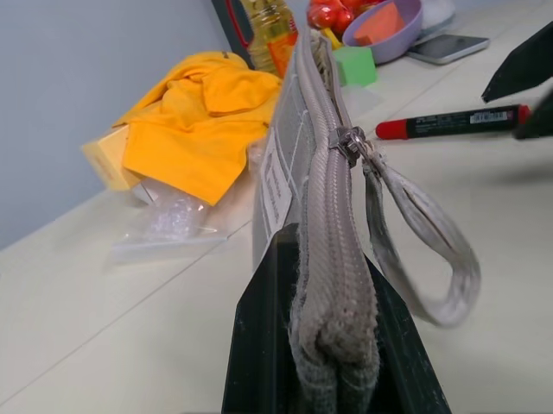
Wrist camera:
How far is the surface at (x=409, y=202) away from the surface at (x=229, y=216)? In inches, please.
9.8 in
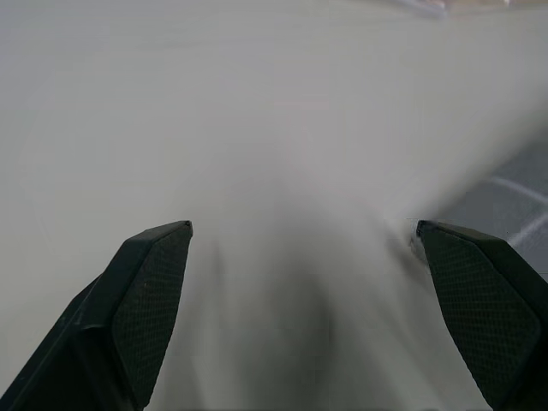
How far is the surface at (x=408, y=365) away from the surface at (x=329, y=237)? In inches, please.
2.1 in
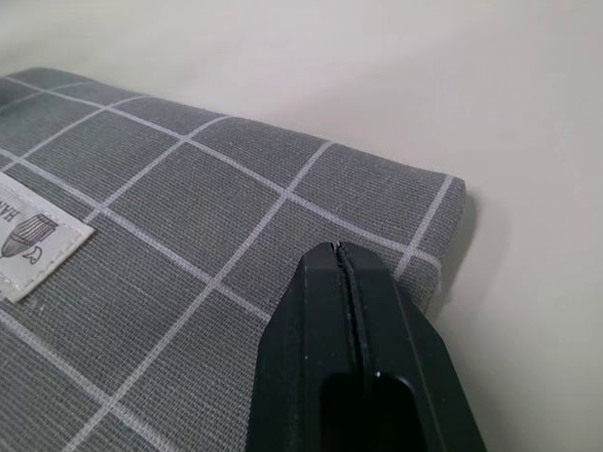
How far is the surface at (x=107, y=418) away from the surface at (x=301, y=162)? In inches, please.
3.4 in
